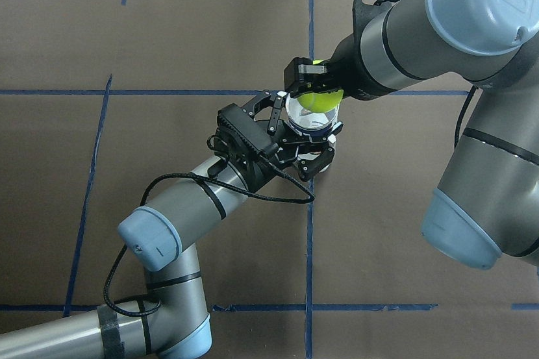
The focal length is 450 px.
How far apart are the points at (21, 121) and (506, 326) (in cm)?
94.9
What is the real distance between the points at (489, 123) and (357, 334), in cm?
48.7
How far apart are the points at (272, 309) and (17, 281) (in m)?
0.430
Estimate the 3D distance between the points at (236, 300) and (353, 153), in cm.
33.1
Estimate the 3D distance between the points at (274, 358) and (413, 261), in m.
0.279
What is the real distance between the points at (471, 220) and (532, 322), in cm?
48.4
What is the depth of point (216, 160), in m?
0.585
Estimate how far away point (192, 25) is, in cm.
94.6
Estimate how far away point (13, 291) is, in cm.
75.8
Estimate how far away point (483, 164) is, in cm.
38.6
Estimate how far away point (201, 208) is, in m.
0.552
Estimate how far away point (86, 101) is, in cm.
88.9
